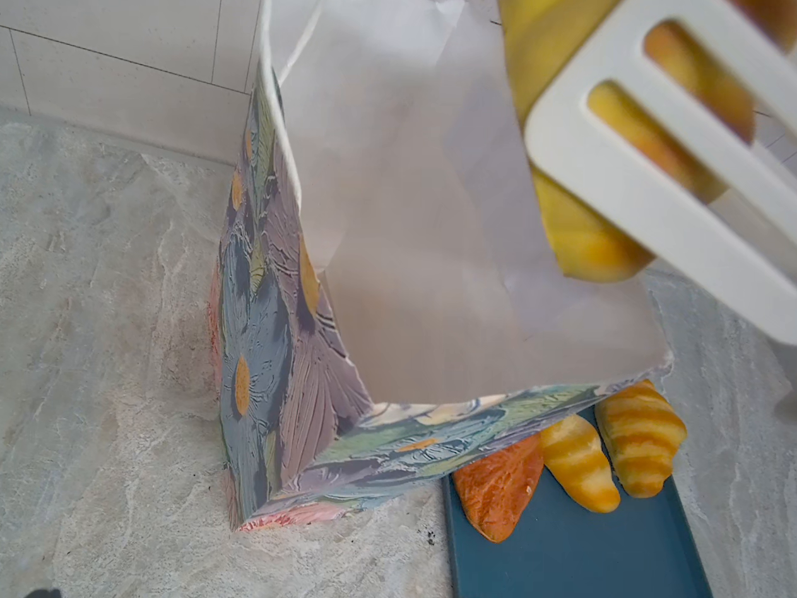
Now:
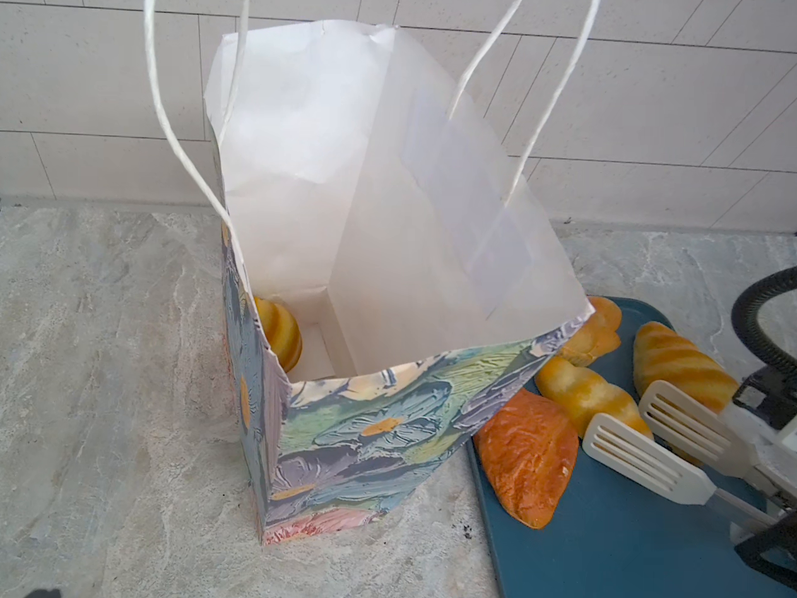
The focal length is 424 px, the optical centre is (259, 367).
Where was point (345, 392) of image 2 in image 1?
[421, 417]
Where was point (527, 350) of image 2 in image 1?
[592, 389]
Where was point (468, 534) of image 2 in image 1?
[431, 540]
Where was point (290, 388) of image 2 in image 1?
[369, 408]
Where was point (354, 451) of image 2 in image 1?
[378, 464]
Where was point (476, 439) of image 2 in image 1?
hidden
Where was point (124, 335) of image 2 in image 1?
[99, 286]
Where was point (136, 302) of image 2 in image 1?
[116, 250]
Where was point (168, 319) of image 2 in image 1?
[150, 275]
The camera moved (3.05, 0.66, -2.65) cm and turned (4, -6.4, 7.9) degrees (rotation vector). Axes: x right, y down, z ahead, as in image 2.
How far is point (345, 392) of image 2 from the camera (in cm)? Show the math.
In image 1: (421, 417)
Lens distortion: small
Without the rotation = (421, 417) rotated by (-4, 6.4, -7.9) degrees = (488, 423)
Parallax in x = 488 - 345 = 143 px
Pixels from centre = 488 - 259 = 229 px
Depth = (focal length * move right - pixels from centre * move ahead) / parallax = (424 * 3.05 - 229 * (-2.65)) / 143 = (1293.2 - (-606.85)) / 143 = 1900.05 / 143 = 13.3 cm
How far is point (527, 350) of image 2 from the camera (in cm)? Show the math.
In image 1: (592, 389)
Lens distortion: small
Without the rotation = (592, 389) rotated by (-4, 6.4, -7.9) degrees = (679, 368)
Parallax in x = 679 - 527 = 152 px
Pixels from centre = 679 - 259 = 420 px
Depth = (focal length * move right - pixels from centre * move ahead) / parallax = (424 * 3.05 - 420 * (-2.65)) / 152 = (1293.2 - (-1113)) / 152 = 2406.2 / 152 = 15.8 cm
